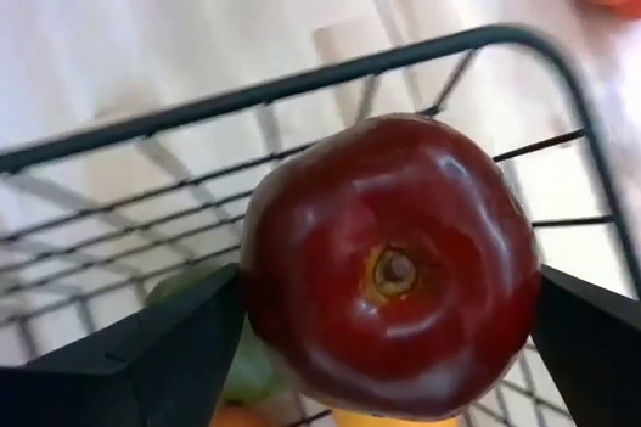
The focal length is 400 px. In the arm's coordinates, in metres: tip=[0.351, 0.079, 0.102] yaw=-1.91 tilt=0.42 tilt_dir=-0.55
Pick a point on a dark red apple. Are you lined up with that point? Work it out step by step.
Dark red apple: at (388, 262)
Going straight down, the gripper lands at: (393, 283)
Offset right in the image ~ -0.006 m
Offset up in the image ~ 0.007 m
Image right, in the arm's axes = (cos(yaw), sin(yaw)) = (cos(-1.91), sin(-1.91)) = (-0.333, -0.943)
Image up, in the arm's axes = (-sin(yaw), cos(yaw)) = (0.943, -0.333)
Move = offset right * image right + offset up * image up = -0.006 * (-0.333, -0.943) + 0.007 * (0.943, -0.333) = (0.009, 0.003) m
Goal = tip + move = (0.351, 0.079) + (0.009, 0.003) = (0.360, 0.082) m
Length of the move = sqrt(0.009**2 + 0.003**2) = 0.009 m
Lined up (within 0.02 m)? 0.009 < 0.02, so yes
